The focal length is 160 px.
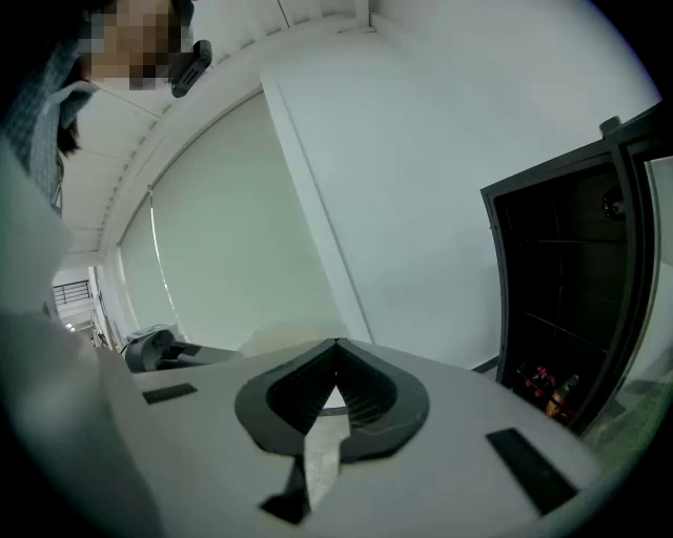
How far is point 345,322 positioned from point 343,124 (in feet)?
3.177

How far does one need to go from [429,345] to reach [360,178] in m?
0.853

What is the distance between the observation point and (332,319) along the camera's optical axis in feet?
2.351

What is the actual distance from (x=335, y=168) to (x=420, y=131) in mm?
457

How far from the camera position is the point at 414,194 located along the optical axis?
2.039 ft

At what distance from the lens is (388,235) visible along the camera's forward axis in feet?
2.159

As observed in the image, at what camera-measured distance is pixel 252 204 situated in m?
0.709

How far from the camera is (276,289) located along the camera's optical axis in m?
0.720

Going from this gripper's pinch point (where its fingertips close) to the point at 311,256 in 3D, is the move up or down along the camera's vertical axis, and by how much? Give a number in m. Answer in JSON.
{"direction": "up", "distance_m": 0.092}

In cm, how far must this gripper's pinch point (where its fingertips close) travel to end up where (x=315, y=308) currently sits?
63.6

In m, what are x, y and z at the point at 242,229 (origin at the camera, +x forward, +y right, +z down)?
(0.716, -0.477, -0.180)

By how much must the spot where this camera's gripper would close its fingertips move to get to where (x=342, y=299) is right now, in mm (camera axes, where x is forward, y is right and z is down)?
(603, 27, 104)

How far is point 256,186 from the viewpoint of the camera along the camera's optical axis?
2.305ft

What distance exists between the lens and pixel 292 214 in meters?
0.704

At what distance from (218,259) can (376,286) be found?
2.668ft

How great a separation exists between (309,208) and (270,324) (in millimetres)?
586

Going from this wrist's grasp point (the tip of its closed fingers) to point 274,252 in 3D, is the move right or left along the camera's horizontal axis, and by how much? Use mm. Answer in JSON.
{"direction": "left", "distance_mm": 289}

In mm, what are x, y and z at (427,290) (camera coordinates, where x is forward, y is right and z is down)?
(649, 398, 112)

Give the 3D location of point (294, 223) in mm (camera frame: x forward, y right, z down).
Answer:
(706, -198, -195)

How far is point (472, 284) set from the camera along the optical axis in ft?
1.999

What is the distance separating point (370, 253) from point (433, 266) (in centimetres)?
28.7

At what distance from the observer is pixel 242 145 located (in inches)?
26.94
